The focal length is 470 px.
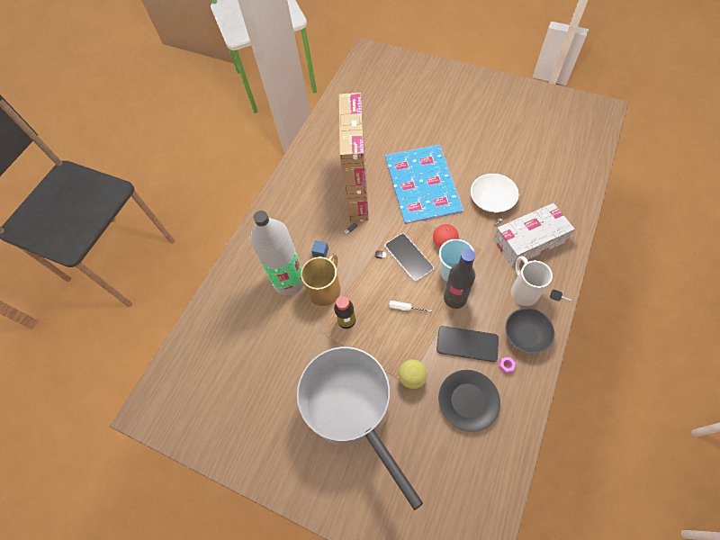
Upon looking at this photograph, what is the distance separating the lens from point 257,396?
1.12 metres

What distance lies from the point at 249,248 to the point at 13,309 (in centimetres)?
149.7

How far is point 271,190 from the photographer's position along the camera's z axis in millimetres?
1404

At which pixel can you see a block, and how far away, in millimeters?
(319, 249), 1259 millimeters

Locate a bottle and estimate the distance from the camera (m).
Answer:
(276, 254), 1.048 m

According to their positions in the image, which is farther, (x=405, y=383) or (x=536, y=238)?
(x=536, y=238)

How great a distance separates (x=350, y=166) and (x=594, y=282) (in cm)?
156.5

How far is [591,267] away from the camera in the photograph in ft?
7.25

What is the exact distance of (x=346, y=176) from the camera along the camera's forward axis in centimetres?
115.6

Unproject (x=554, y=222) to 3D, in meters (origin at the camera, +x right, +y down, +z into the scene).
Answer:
(0.508, -0.123, 1.217)

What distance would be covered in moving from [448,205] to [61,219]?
162.7 cm

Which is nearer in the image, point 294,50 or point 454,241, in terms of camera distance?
point 454,241

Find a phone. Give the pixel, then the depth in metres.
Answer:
[467, 344], 1.141 metres

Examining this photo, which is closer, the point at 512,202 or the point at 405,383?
the point at 405,383

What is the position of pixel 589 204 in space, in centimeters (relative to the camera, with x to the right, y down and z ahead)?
(64.7, -18.4, 131.4)

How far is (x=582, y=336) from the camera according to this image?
2.06 metres

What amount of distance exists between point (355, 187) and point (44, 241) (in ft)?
4.80

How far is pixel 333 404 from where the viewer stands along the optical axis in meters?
1.10

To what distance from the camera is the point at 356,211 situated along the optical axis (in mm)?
1289

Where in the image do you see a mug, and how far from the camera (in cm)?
(319, 278), 125.4 cm

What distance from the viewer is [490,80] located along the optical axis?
155.8 centimetres
